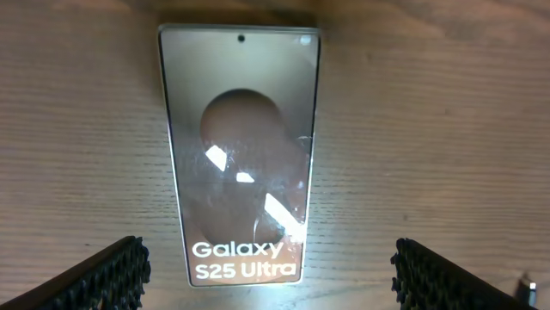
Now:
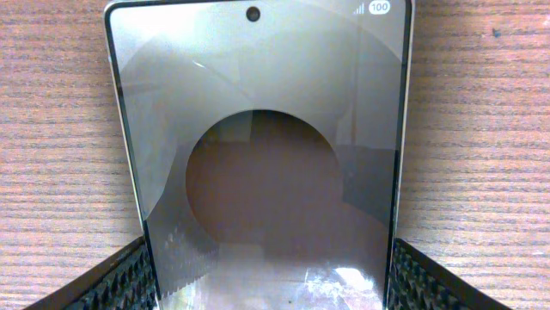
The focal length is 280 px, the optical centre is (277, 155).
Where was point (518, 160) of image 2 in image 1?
[378, 123]
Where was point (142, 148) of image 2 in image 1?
[175, 105]
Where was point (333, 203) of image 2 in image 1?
[280, 141]
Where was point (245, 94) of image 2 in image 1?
[236, 79]
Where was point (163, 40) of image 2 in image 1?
[194, 47]
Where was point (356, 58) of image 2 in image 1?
[295, 66]
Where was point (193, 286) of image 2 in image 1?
[199, 187]
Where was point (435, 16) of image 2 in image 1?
[338, 44]
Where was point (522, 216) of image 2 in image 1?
[379, 154]
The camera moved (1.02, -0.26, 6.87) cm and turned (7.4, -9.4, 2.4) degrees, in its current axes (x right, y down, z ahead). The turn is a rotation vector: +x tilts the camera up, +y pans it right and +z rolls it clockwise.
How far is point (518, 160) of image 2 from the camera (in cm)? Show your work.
Match in image 1: (378, 123)
Lens distortion: small
Corrected for the turn = (378, 123) rotated by (-7.4, 9.4, -2.4) degrees = (432, 153)
Shift in x = 432 - 518 = -86 px
Pixels from centre = 432 - 277 = 155 px
Depth = (focal length × move right - pixels from centre × move ahead) / shift = (280 × 1.02 - 155 × 6.87) / (-86) = (285.6 - 1064.85) / (-86) = -779.25 / (-86) = 9.1 cm
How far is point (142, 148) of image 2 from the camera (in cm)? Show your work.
Match in image 1: (175, 105)
Lens distortion: small
Corrected for the turn = (175, 105) rotated by (-7.4, 9.4, -2.4) degrees = (224, 146)
Shift in x = 224 - 142 = 82 px
Pixels from centre = 224 - 277 = -53 px
Depth = (focal length × move right - pixels from centre × move ahead) / shift = (280 × 1.02 - (-53) × 6.87) / 82 = (285.6 - (-364.11)) / 82 = 649.71 / 82 = 7.9 cm
